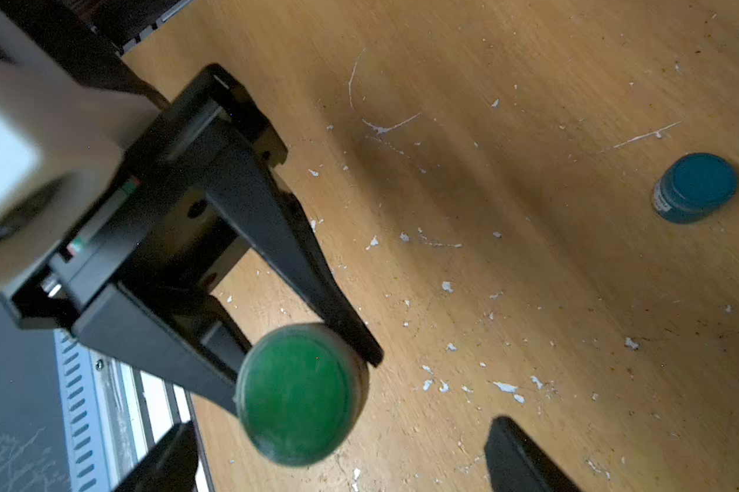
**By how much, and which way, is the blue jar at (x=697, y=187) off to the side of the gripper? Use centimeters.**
Maybe 22 centimeters to the right.

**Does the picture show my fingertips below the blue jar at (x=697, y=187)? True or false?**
True.

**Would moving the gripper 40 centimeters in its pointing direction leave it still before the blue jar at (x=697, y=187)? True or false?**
false

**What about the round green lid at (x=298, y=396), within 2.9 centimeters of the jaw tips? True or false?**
true

